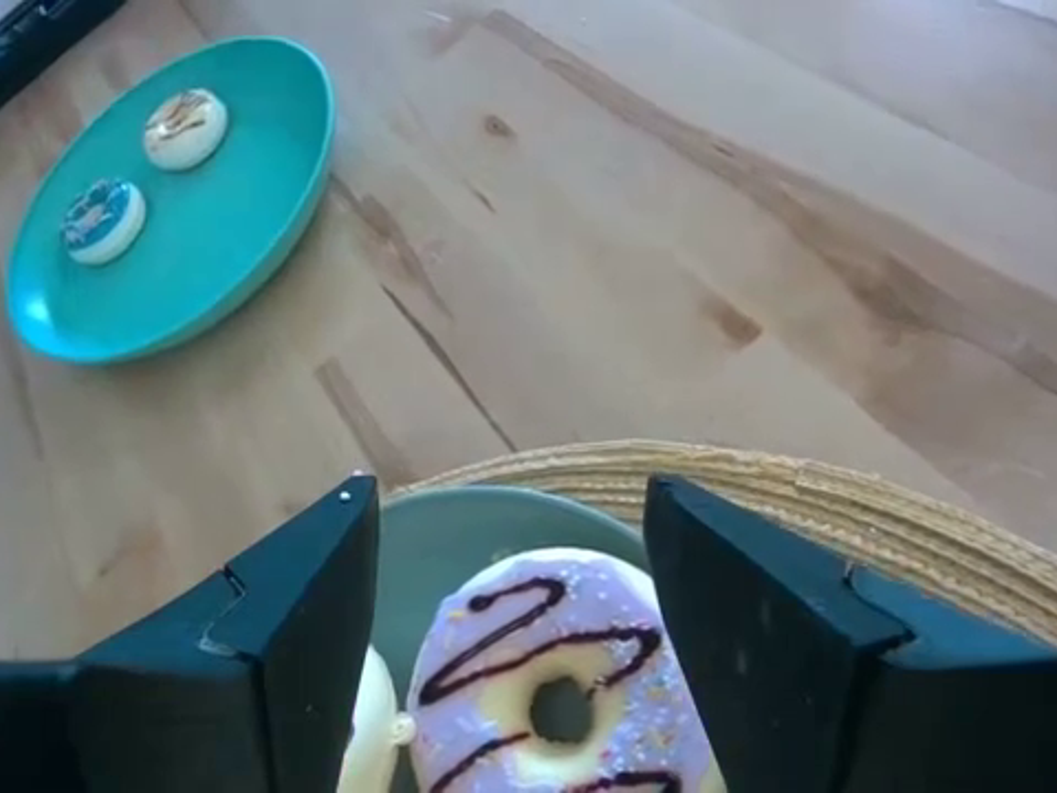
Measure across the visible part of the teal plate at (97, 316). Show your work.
Physical size ≈ 19.4 cm
Edge pixels: (34, 346), (317, 62)
Size in the image = √((317 - 34)² + (346 - 62)²) = 401 px
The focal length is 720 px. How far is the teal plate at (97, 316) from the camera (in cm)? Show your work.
Depth = focal length × physical size / size in the image = 720 × 19.4 / 401 = 34.8 cm
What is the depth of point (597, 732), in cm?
17.0
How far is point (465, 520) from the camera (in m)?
0.222
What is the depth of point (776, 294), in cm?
23.5
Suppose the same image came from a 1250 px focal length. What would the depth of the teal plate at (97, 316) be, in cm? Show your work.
Depth = focal length × physical size / size in the image = 1250 × 19.4 / 401 = 60.5 cm
